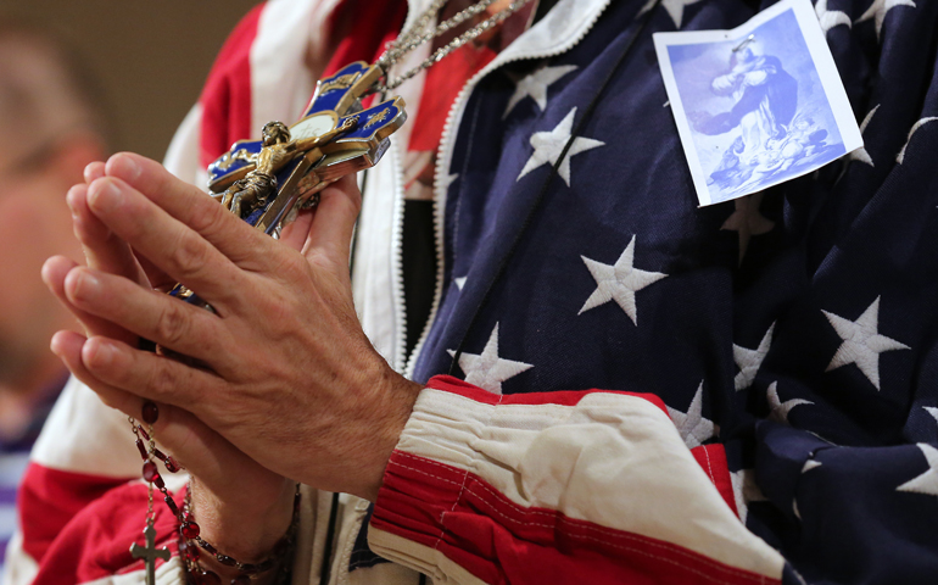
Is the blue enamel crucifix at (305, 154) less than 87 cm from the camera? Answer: Yes
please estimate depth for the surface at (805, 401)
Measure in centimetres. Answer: It's roughly 35 cm from the lens.
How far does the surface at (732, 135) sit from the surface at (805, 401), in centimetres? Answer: Approximately 12 cm.
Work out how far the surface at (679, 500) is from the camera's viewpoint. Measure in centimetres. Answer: The surface at (679, 500) sits about 29 cm away.
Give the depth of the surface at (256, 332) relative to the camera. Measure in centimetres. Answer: Depth: 30 cm.
